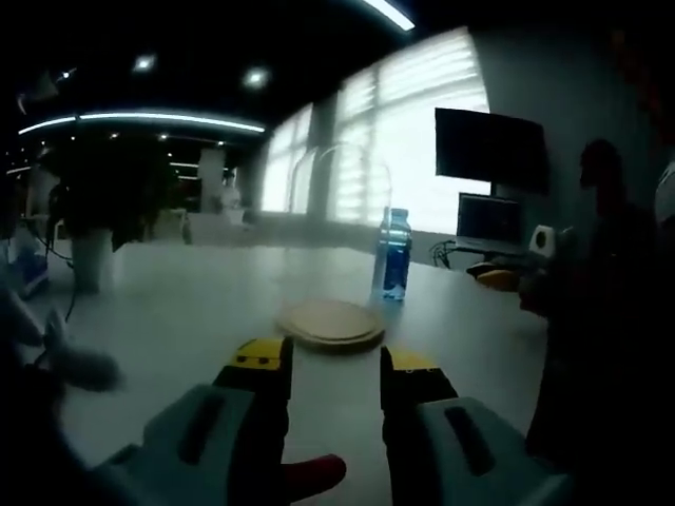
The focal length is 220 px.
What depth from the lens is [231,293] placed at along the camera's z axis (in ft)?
1.443

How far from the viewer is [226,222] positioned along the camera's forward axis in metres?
1.440

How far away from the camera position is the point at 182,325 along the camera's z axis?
26.2 centimetres

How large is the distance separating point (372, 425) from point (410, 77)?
235.1 cm

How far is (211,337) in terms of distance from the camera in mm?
253

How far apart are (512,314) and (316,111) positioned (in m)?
3.223

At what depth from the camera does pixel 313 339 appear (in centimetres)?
27.4

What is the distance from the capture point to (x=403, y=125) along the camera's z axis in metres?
1.733

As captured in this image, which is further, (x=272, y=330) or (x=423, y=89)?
(x=423, y=89)

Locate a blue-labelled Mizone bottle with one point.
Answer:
(391, 253)

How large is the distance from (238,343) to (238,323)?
0.210 feet

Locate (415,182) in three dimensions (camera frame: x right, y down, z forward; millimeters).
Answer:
(578, -506, 1689)

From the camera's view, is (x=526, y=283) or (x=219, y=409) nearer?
(x=219, y=409)

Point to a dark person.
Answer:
(601,316)

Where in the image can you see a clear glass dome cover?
(348, 179)

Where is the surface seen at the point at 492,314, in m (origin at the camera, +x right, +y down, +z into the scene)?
(0.343, 0.159, 0.414)

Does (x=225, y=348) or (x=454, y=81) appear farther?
(x=454, y=81)

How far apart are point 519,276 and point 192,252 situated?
110.7 cm

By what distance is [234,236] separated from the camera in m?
1.505

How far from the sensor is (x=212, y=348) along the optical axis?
9.03 inches
